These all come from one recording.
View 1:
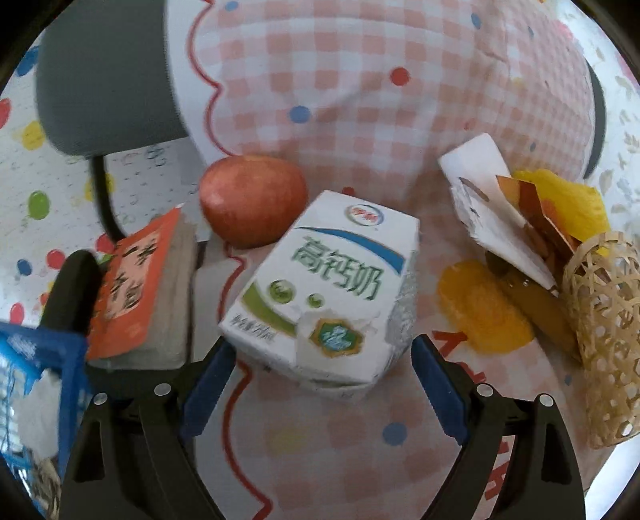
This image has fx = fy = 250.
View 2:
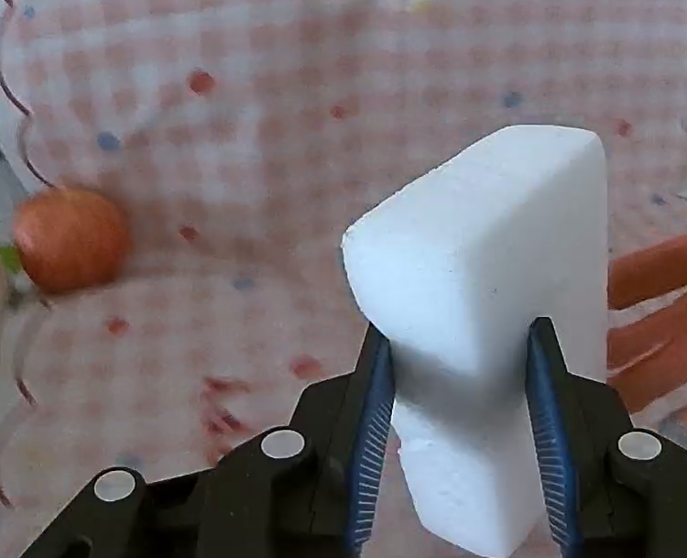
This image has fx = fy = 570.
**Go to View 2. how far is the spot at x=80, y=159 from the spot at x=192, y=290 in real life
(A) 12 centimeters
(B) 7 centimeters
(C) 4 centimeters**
A

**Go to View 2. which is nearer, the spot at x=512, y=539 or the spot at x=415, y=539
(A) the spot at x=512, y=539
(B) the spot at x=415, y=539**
A

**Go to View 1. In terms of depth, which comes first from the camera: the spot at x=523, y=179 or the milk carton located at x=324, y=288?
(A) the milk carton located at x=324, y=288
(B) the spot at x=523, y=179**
A

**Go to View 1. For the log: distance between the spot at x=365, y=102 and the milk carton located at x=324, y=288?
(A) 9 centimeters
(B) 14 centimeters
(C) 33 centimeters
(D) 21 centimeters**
B

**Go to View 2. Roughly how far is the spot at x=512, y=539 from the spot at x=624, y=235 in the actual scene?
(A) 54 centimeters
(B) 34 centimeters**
B

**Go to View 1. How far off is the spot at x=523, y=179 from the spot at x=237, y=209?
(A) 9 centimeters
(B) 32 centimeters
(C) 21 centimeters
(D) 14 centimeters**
B

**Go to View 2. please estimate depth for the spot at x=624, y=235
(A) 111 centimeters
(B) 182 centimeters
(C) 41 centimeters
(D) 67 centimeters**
C

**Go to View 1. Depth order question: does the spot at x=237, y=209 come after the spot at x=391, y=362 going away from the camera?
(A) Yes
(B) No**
A

